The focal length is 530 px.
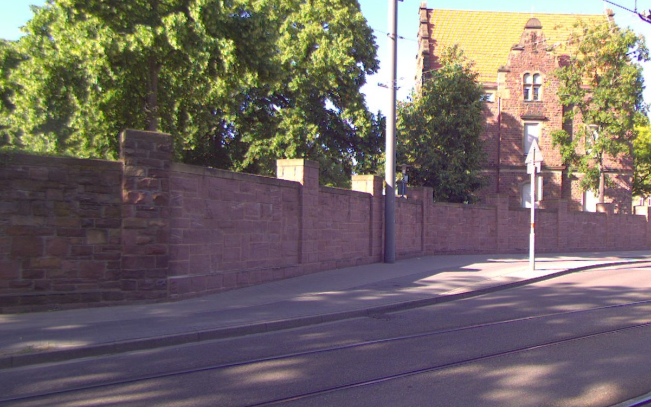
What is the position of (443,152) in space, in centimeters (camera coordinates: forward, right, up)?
(2632, 592, 249)

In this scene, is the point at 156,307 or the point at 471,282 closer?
the point at 156,307

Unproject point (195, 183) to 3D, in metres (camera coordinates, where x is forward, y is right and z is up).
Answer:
(10.14, -2.32, 0.34)

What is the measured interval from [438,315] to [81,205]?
5955 millimetres

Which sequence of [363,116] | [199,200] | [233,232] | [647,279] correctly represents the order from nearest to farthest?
[199,200], [233,232], [647,279], [363,116]

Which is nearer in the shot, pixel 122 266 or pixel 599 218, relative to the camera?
pixel 122 266

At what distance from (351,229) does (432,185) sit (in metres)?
11.7

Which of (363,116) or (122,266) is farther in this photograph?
(363,116)

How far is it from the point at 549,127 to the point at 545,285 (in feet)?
94.8

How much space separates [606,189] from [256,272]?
39.1 metres

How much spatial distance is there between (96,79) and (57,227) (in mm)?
8346

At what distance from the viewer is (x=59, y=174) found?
8915 millimetres

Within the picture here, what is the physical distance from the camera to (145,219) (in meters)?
9.37

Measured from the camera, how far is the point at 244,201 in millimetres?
11371

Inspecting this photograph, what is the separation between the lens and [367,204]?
16601 millimetres

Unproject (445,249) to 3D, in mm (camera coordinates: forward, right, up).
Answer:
(21645, 4990, -1821)

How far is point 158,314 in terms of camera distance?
8038 mm

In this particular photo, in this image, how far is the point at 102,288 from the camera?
357 inches

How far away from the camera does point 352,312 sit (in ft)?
29.3

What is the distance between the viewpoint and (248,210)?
37.5 feet

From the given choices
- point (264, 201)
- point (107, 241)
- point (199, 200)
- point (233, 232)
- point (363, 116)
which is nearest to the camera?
point (107, 241)

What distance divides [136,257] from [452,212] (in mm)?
15402

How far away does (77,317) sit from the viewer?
7.96 metres
